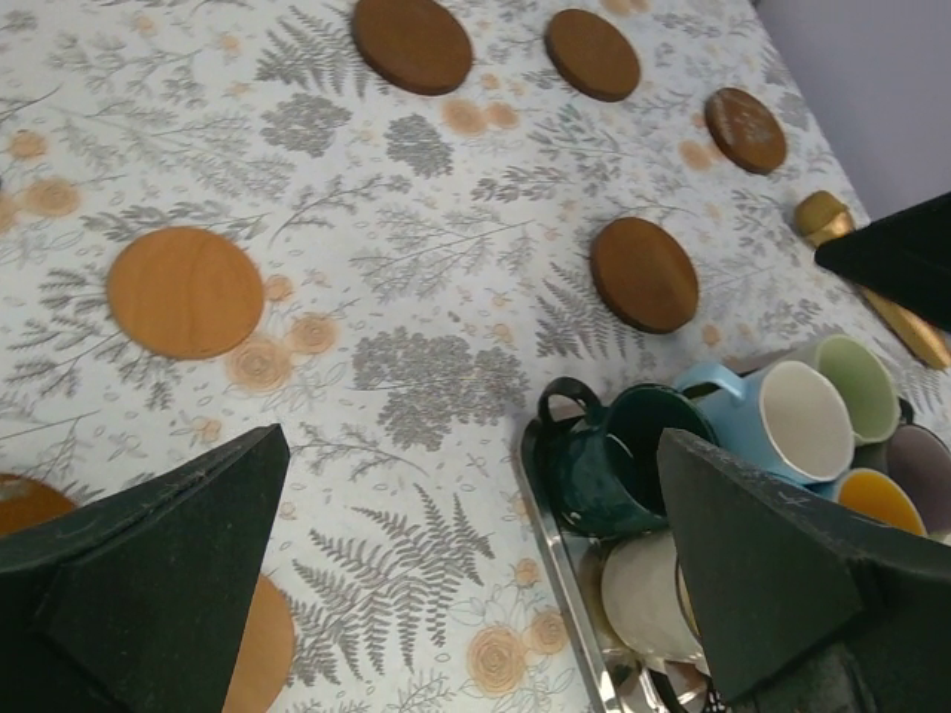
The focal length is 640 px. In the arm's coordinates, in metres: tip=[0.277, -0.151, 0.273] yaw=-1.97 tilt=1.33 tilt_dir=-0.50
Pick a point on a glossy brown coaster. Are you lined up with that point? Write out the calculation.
Glossy brown coaster: pixel (184, 281)
Going straight down, the gripper lands at: (296, 572)
Offset right in the picture ≈ -0.090 m
Offset up in the picture ≈ 0.168 m
Picture right, in the arm's axes = (cos(yaw), sin(yaw)) = (cos(-1.97), sin(-1.97)) = (-0.389, -0.921)
Picture up, in the arm's axes = (-sin(yaw), cos(yaw)) = (0.921, -0.389)
Move = offset right × picture right + offset up × picture up = -0.090 × (-0.389, -0.921) + 0.168 × (0.921, -0.389) = (0.190, 0.018) m
Goal = tip + move = (0.277, -0.151) + (0.190, 0.018) = (0.467, -0.133) m
Length of the move = √(0.190² + 0.018²) = 0.191 m
Lined up (within 0.02 m)? 0.191 ≥ 0.02, so no
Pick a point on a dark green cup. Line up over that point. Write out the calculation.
Dark green cup: pixel (604, 456)
Going straight down, the gripper lands at: (296, 572)
Offset right in the picture ≈ 0.158 m
Offset up in the picture ≈ 0.065 m
Picture right, in the arm's axes = (cos(yaw), sin(yaw)) = (cos(-1.97), sin(-1.97)) = (-0.389, -0.921)
Picture up, in the arm's axes = (-sin(yaw), cos(yaw)) = (0.921, -0.389)
Move = offset right × picture right + offset up × picture up = 0.158 × (-0.389, -0.921) + 0.065 × (0.921, -0.389) = (-0.002, -0.171) m
Goal = tip + move = (0.277, -0.151) + (-0.002, -0.171) = (0.275, -0.322) m
Length of the move = √((-0.002)² + (-0.171)²) = 0.171 m
Lined up to begin with (within 0.02 m)? 0.171 ≥ 0.02, so no
